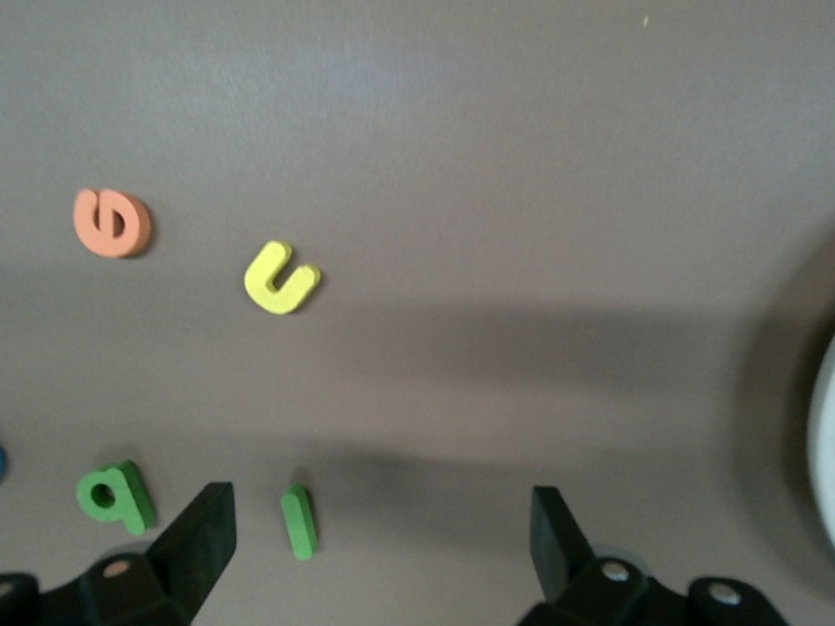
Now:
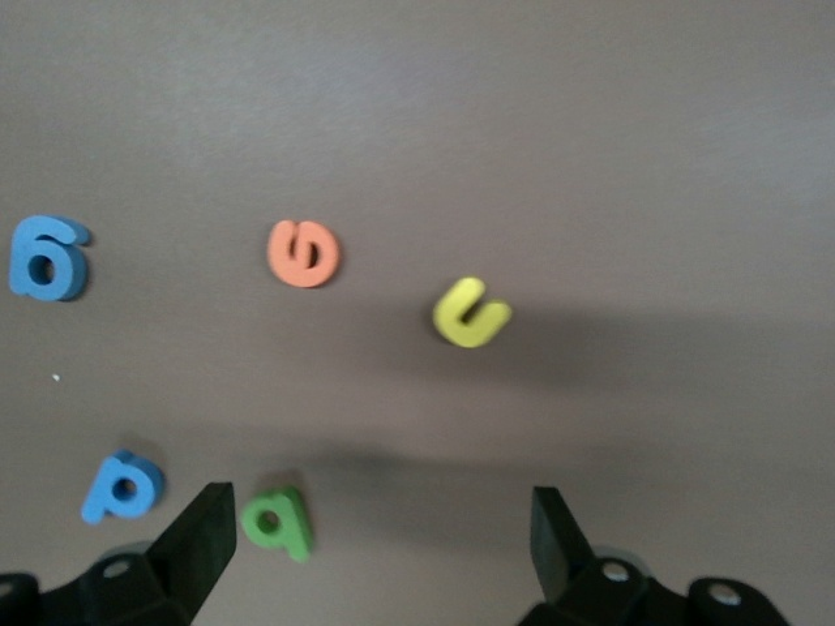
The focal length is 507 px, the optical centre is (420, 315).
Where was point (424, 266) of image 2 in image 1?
[236, 233]
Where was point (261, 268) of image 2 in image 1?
[78, 240]
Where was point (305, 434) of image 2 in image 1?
[138, 408]
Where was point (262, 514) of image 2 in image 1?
[101, 489]
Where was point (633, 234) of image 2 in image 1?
[446, 192]
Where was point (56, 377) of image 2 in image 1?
out of view
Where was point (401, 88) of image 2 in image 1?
[196, 52]
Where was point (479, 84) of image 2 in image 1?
[273, 43]
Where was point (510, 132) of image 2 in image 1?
[309, 91]
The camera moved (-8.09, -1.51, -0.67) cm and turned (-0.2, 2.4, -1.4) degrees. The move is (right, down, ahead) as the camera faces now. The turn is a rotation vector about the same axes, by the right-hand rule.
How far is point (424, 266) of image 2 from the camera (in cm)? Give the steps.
In image 1: (236, 233)
Lens distortion: small
Without the rotation = (236, 233) rotated by (0.2, -2.4, 1.4) degrees = (214, 225)
Shift in x = 214 − 424 = -210 px
Pixels from centre = 214 − 420 = -206 px
Depth = (focal length × move right − pixels from centre × move ahead) ÷ shift = (507 × (-8.09) − (-206) × (-0.67)) ÷ (-210) = (-4101.63 − 138.02) ÷ (-210) = -4239.65 ÷ (-210) = 20.2 cm
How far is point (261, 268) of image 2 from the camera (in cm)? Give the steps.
In image 1: (78, 240)
Lens distortion: small
Without the rotation = (78, 240) rotated by (0.2, -2.4, 1.4) degrees = (48, 227)
Shift in x = 48 − 261 = -213 px
Pixels from centre = 48 − 420 = -372 px
Depth = (focal length × move right − pixels from centre × move ahead) ÷ shift = (507 × (-8.09) − (-372) × (-0.67)) ÷ (-213) = (-4101.63 − 249.24) ÷ (-213) = -4350.87 ÷ (-213) = 20.4 cm
